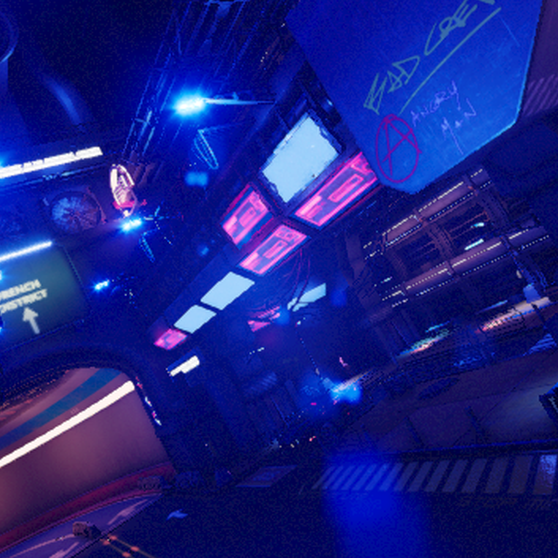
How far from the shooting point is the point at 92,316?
1317 inches

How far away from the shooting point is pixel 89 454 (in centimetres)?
4899

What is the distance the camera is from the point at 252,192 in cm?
1813

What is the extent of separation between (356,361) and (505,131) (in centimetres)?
3354

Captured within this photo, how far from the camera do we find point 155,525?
28273 millimetres

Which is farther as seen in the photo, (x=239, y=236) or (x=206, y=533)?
(x=206, y=533)

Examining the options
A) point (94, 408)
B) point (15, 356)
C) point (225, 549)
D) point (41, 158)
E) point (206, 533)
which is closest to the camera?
point (225, 549)

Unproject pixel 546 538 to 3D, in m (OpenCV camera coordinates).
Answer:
(5.30, 5.16, 10.38)

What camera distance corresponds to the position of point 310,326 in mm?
42360

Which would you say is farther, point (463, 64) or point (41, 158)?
point (41, 158)

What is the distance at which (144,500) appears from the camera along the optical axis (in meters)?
37.8

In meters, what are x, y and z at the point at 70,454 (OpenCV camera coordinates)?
(-21.09, 17.63, 50.47)

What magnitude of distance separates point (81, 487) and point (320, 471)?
37.7 m

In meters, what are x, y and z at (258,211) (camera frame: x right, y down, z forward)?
(-0.79, -2.50, 18.44)

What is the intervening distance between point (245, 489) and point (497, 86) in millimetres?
22076

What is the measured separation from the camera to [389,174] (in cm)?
1341

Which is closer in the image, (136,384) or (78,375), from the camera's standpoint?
(136,384)

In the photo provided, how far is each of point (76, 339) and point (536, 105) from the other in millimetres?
29538

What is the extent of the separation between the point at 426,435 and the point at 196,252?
512 inches

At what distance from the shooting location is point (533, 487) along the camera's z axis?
40.7ft

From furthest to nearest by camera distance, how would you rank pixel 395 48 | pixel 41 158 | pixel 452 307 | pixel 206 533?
pixel 452 307
pixel 41 158
pixel 206 533
pixel 395 48

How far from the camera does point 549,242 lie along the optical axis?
32.6 m

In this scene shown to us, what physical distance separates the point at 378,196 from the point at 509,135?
567cm
